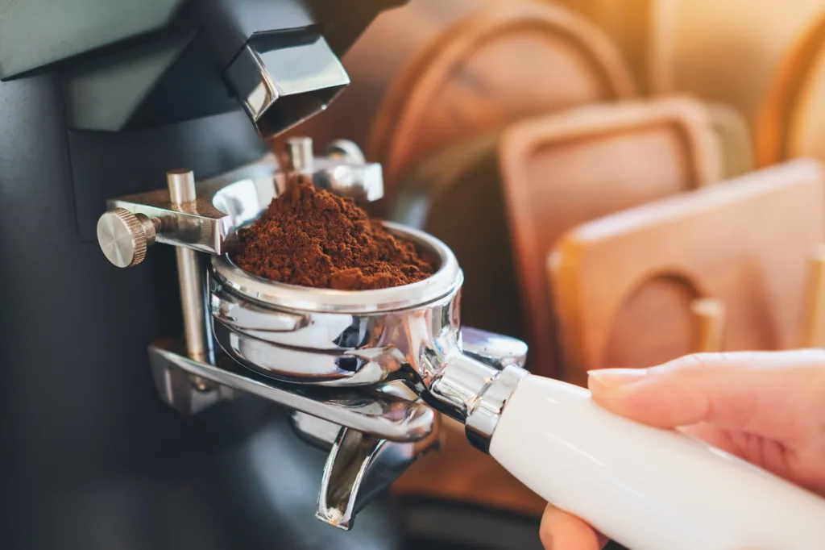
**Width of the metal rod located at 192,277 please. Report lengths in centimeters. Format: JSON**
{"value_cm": 0.7}

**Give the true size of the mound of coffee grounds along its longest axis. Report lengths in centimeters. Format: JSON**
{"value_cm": 5.6}

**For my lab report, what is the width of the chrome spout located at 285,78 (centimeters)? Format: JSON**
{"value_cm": 3.0}

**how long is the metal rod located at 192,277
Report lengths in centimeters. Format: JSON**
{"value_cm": 5.7}

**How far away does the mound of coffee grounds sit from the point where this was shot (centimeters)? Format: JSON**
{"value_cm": 31.0}

